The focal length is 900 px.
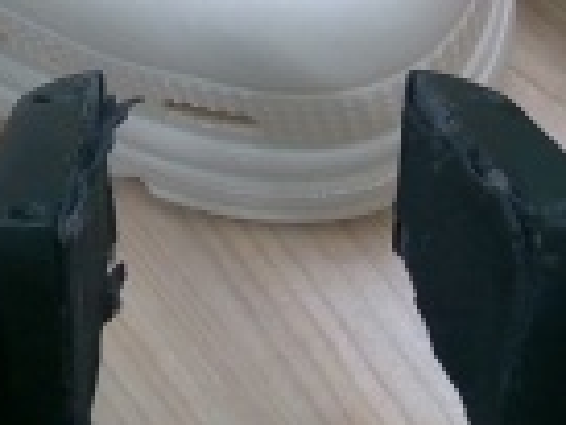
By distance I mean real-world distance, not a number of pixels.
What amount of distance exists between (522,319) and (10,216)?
0.043 metres

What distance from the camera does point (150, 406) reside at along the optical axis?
18.0 cm

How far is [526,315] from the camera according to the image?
3.09 inches

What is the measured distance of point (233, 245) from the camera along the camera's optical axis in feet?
0.622

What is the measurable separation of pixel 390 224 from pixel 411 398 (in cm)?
3.4

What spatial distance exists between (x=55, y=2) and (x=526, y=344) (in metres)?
0.100

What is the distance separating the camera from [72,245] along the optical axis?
74 millimetres

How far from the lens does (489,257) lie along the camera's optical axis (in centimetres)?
8.3

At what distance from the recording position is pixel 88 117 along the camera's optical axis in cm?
9.1

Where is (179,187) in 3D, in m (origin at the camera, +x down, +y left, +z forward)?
(-0.005, 0.021, 0.181)

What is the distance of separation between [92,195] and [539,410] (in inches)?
1.71

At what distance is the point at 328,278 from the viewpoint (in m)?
0.186

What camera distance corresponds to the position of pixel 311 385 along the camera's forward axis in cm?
17.9

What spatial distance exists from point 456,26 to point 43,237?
100 millimetres

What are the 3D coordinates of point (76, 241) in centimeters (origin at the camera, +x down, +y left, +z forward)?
(0.2, 1.8, 7.5)

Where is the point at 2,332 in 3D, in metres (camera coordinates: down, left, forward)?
(0.010, 0.023, 0.074)

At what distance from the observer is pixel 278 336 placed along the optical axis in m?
0.183
